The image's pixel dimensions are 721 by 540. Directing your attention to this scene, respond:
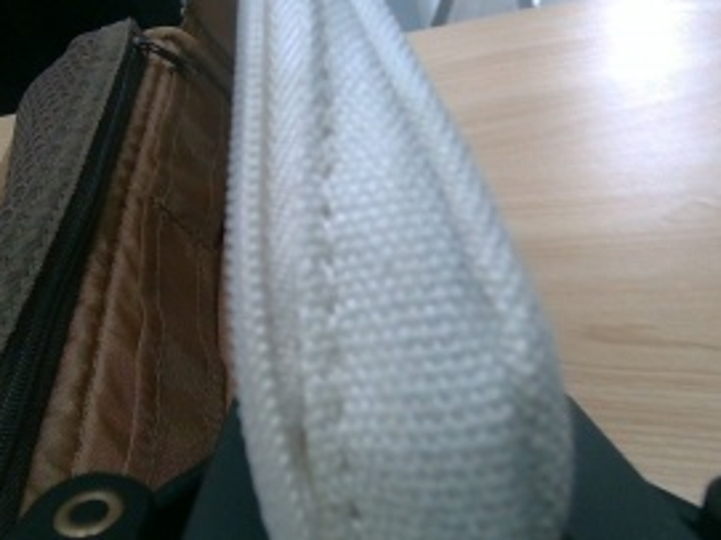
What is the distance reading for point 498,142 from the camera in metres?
0.287

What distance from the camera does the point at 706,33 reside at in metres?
0.303

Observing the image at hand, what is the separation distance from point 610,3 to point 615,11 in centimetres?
1.3

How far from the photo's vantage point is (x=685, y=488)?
15.7 centimetres

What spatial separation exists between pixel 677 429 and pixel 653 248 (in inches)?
2.85

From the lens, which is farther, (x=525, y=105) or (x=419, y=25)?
(x=419, y=25)

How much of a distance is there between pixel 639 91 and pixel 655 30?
0.060m

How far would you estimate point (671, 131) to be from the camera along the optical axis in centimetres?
25.8

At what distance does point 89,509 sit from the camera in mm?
60

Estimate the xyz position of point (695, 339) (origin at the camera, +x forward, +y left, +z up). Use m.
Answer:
(0.186, -0.103, -0.021)

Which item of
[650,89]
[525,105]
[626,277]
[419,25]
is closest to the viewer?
[626,277]

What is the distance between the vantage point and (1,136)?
0.528 metres

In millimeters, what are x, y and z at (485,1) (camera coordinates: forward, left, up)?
(1909, -402, 875)

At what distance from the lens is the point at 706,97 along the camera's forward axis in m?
0.267

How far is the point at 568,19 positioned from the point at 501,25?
0.041 meters

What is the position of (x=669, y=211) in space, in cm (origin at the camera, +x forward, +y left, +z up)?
(22.6, -11.5, 2.2)

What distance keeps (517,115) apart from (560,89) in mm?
29

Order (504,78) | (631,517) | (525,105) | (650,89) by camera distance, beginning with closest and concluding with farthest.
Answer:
(631,517)
(650,89)
(525,105)
(504,78)

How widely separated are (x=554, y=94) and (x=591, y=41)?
5.4 cm

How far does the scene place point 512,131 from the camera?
0.290m

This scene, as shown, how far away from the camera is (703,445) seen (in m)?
0.163

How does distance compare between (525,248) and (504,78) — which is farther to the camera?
(504,78)

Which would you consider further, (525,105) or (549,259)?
(525,105)
